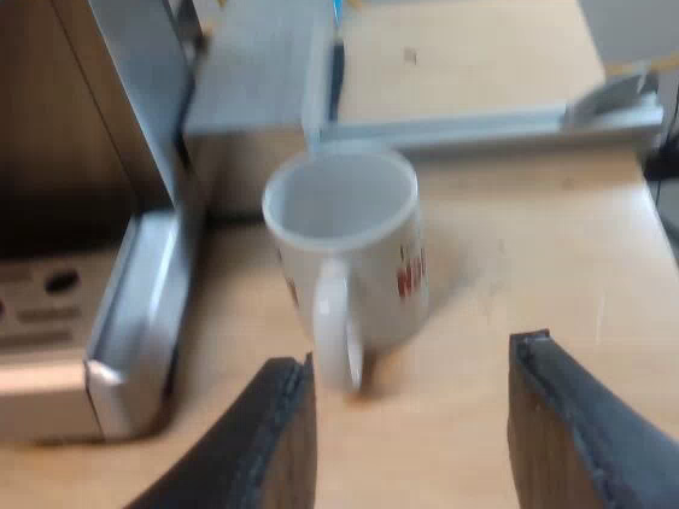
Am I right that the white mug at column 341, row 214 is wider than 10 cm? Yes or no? no
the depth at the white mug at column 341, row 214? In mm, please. 426 mm
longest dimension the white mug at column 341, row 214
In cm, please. 11.5 cm
